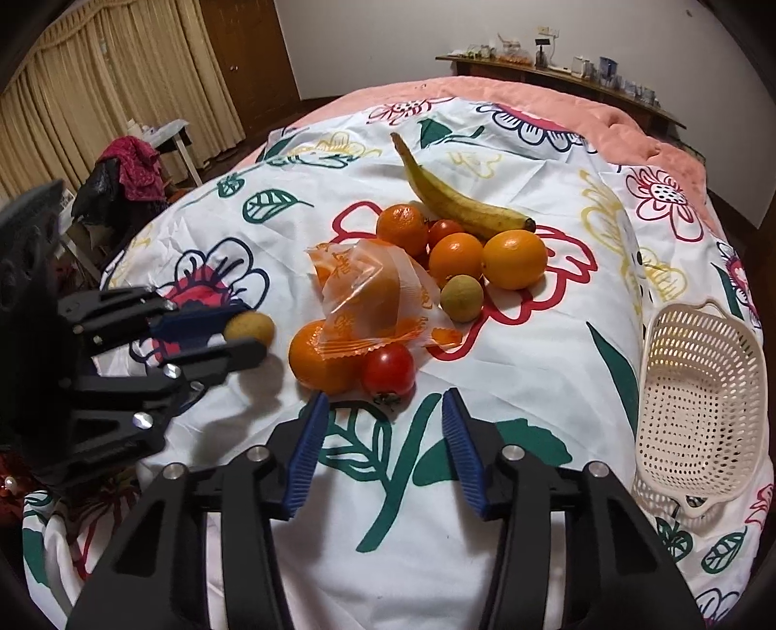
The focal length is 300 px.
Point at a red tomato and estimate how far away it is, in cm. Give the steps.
Position in the image: (389, 366)
Endpoints: (362, 385), (414, 364)
Span in pixels = √((414 - 362)² + (385 - 364)²) = 56 px
Actual span ≈ 2.7 cm
Distance = focal length × actual span / span in pixels = 300 × 2.7 / 56 = 14.5 cm
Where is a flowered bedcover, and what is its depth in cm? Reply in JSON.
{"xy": [386, 545], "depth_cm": 9.0}
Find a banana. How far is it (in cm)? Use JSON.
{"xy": [483, 219], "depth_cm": 20.6}
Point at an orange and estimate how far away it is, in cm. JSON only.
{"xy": [515, 254], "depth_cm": 16.2}
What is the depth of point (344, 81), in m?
2.642
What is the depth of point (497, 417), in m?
0.122
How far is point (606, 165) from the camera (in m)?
0.354
